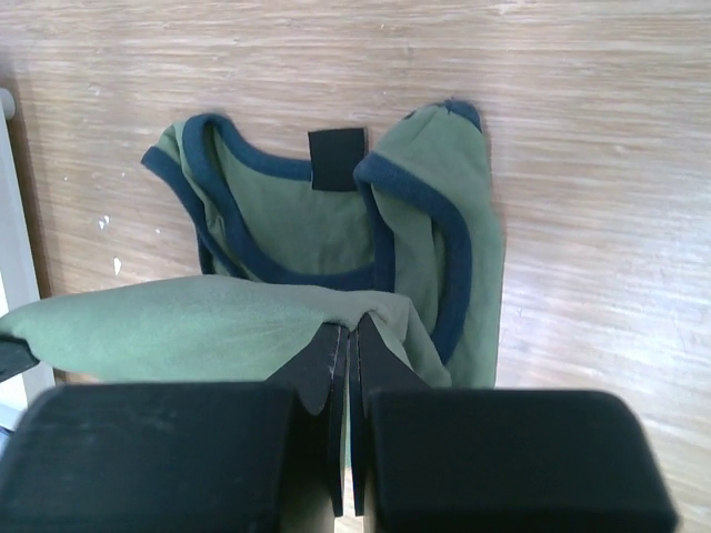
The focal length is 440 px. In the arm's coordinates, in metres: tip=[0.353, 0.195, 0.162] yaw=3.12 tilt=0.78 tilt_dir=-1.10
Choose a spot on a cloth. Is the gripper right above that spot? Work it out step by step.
Cloth: pixel (416, 235)
Spot straight below the gripper: (446, 254)
Gap right in the image ≈ -0.017 m
Gap up in the image ≈ 0.012 m
Image right, in the arm's axes = (cos(yaw), sin(yaw)) = (cos(3.12), sin(3.12)) = (-1.000, 0.022)
Image up, in the arm's axes = (-sin(yaw), cos(yaw)) = (-0.022, -1.000)
Move = gap right × image right + gap up × image up = -0.017 × (-1.000, 0.022) + 0.012 × (-0.022, -1.000) = (0.017, -0.012) m
New position = tip + move = (0.353, 0.195) + (0.017, -0.012) = (0.370, 0.183) m
Distance to move = √(0.017² + (-0.012)²) = 0.021 m
Lined up (within 0.02 m)? 0.021 ≥ 0.02, so no
